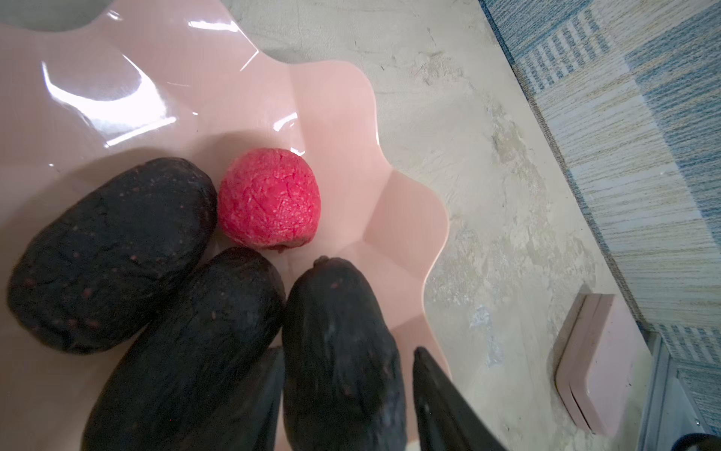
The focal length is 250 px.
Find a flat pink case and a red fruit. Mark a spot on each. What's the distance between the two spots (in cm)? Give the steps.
Flat pink case: pixel (597, 359), depth ≈ 27.7 cm
Red fruit: pixel (269, 197), depth ≈ 11.8 cm
Gap across the image ≈ 34.8 cm
Depth gap = 27.7 - 11.8 = 15.9 cm
Straight-line distance = sqrt(gap across the image^2 + depth gap^2) = sqrt(34.8^2 + 15.9^2) = 38.3 cm
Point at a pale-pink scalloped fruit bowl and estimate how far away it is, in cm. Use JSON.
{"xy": [331, 117], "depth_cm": 16.3}
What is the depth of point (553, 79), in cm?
42.0
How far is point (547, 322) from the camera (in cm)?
30.0
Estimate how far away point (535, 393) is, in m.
0.264
